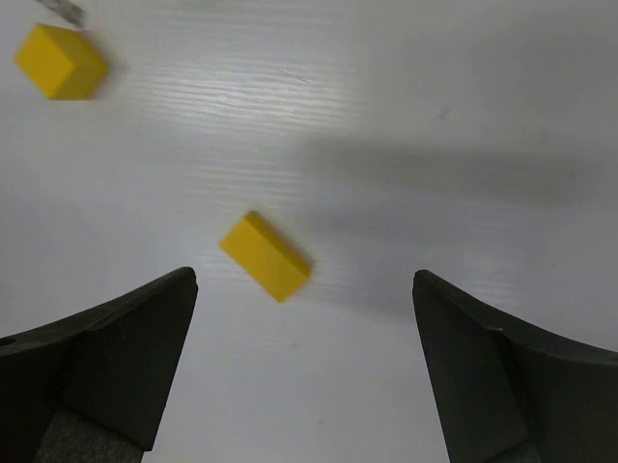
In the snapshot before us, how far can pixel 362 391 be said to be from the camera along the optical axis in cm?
24.1

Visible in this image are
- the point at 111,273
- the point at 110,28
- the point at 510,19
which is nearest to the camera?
the point at 510,19

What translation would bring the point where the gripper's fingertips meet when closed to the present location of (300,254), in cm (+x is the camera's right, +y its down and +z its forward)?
(-0.4, -0.5, 6.8)

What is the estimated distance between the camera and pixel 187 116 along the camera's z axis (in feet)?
0.664

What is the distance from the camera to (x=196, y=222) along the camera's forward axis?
0.223 metres

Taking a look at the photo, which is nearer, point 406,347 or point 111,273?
point 406,347

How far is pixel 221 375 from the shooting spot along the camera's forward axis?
259mm

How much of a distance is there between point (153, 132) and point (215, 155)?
0.038 meters

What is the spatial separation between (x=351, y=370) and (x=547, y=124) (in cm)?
17.3

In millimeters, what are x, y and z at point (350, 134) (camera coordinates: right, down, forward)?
(16, -47, 190)

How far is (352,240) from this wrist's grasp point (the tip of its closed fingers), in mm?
66

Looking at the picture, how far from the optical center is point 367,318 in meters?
0.223

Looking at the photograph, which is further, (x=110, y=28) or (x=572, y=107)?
(x=110, y=28)

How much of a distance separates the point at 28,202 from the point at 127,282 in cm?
8.1

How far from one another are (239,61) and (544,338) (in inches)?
6.89

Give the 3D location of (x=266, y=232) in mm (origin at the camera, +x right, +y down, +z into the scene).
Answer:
(-28, 2, 210)

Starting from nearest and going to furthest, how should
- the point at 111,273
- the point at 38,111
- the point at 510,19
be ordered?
1. the point at 510,19
2. the point at 38,111
3. the point at 111,273

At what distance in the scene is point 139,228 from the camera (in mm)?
231

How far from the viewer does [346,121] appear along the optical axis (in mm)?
188

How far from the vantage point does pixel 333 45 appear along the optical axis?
17.8cm

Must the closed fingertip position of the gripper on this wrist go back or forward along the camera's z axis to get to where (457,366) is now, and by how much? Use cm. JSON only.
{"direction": "back", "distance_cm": 4.7}

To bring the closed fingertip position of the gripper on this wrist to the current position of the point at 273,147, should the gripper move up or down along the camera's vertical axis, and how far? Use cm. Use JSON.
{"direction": "up", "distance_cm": 6.2}

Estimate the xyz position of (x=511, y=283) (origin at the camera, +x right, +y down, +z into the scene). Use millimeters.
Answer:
(103, 29, 200)

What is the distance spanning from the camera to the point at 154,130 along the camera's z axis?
208 millimetres

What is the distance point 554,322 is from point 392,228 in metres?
0.102

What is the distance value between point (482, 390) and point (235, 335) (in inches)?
7.30
